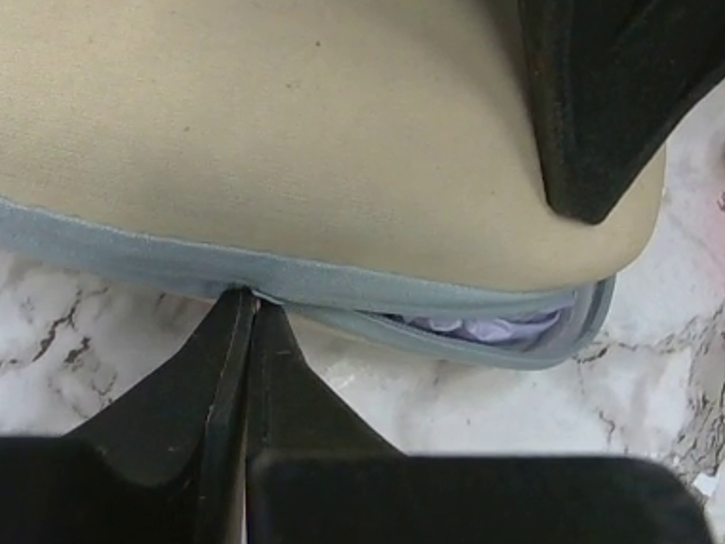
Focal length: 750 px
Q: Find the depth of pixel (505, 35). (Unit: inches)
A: roughly 5.8in
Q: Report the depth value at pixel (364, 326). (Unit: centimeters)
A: roughly 16.0cm
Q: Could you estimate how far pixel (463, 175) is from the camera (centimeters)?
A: roughly 13.9cm
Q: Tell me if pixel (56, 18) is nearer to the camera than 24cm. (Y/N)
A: Y
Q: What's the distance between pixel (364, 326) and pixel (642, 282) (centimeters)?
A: roughly 9.9cm
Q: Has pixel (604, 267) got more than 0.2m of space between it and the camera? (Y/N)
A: N
